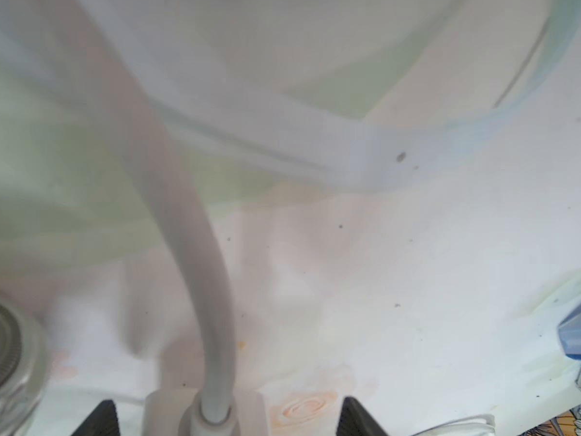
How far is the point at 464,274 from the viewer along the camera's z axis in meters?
0.15

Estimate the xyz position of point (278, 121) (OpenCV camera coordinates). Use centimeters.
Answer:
(-0.3, -1.9, 7.2)

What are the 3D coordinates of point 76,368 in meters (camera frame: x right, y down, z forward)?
(-0.066, 0.044, 0.089)

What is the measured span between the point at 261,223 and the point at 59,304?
55mm

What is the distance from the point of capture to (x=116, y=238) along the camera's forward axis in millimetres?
69

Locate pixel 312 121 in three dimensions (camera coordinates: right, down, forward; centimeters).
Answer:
(0.4, -2.0, 7.5)

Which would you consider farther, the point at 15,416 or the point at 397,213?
the point at 397,213

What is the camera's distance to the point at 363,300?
0.13m

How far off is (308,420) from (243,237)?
15.5 centimetres

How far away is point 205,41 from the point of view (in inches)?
2.21

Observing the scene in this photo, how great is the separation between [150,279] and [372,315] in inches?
3.80

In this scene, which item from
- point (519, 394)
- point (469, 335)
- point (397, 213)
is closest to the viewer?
point (397, 213)

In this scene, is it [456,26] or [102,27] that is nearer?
[102,27]

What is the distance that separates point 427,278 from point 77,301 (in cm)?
12.6

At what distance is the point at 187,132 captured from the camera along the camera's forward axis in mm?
64

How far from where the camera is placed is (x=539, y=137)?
0.11m

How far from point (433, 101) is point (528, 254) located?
0.11 metres

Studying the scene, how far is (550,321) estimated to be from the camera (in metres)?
0.24

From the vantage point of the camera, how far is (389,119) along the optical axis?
85mm

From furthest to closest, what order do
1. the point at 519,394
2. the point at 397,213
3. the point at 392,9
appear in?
the point at 519,394, the point at 397,213, the point at 392,9

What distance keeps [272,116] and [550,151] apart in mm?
98

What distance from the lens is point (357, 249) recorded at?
111mm
